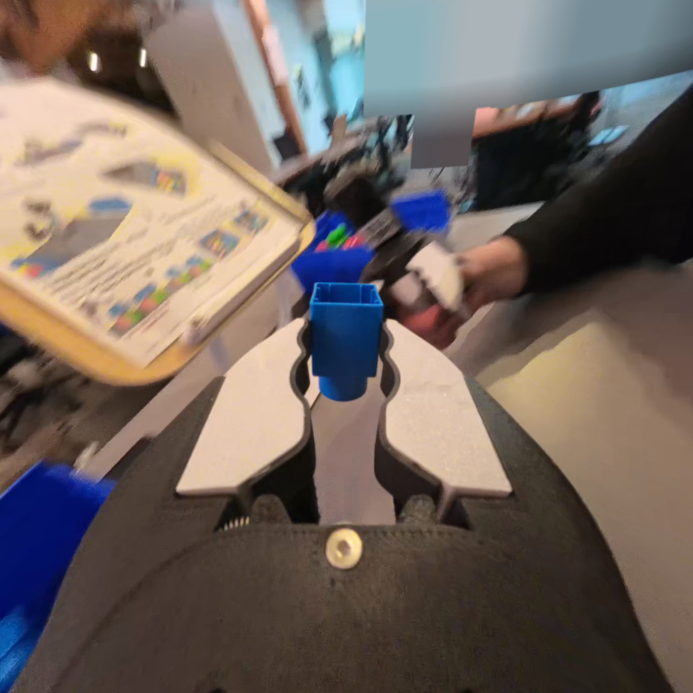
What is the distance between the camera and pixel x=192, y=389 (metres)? approx. 0.509 m
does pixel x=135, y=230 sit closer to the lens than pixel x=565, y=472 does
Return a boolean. false
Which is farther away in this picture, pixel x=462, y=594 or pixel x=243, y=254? pixel x=243, y=254
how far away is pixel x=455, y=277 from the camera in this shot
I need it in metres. approx. 0.208 m
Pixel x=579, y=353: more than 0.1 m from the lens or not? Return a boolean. true
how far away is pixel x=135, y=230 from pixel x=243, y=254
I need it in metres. approx. 0.109 m
